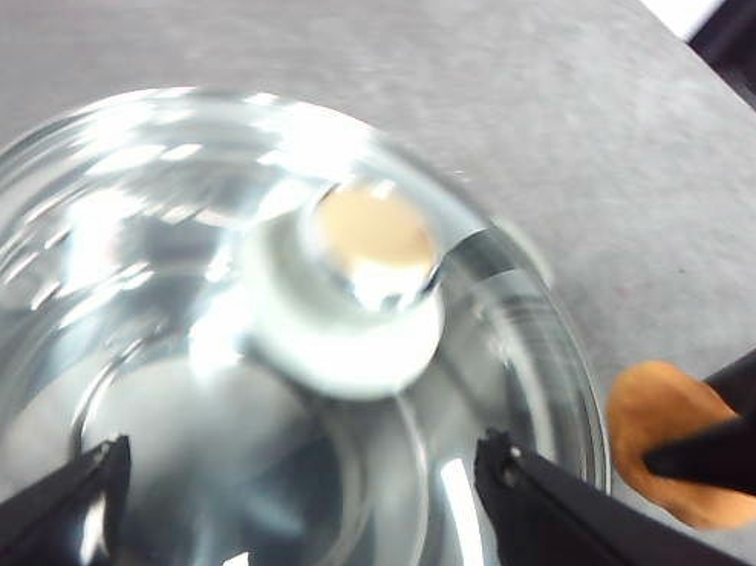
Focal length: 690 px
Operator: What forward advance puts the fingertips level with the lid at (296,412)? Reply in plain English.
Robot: The axial distance from the jaws to the lid at (296,412) is 20.6 centimetres.
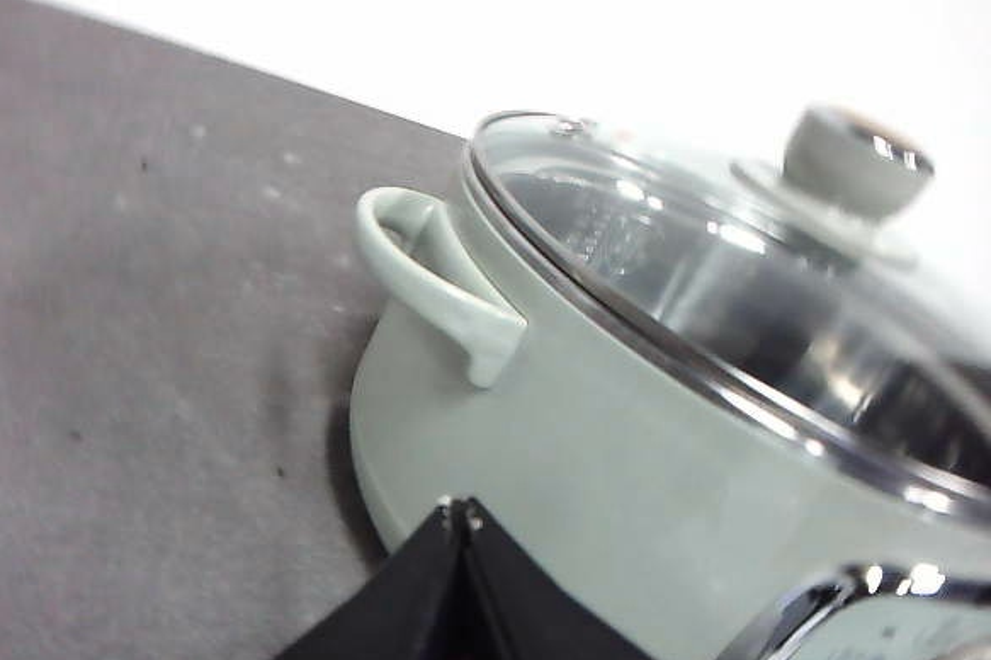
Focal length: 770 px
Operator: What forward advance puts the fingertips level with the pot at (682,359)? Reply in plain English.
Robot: The axial distance from the jaws to the pot at (682,359) is 6.1 centimetres.
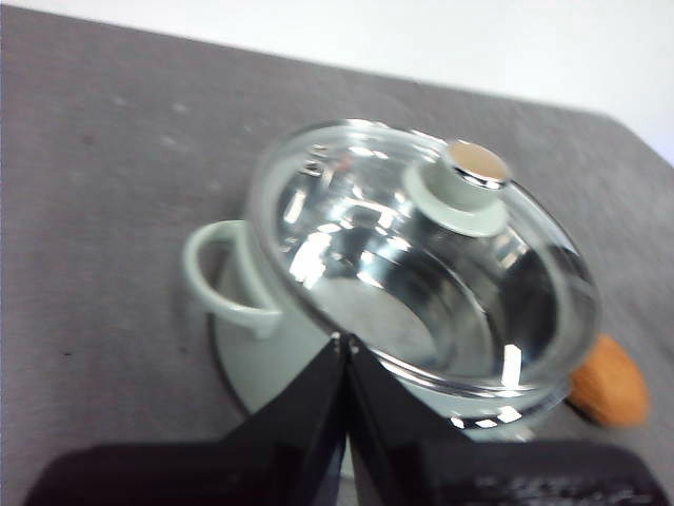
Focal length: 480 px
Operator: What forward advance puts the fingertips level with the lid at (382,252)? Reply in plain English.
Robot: The axial distance from the jaws to the lid at (382,252) is 28.3 centimetres.
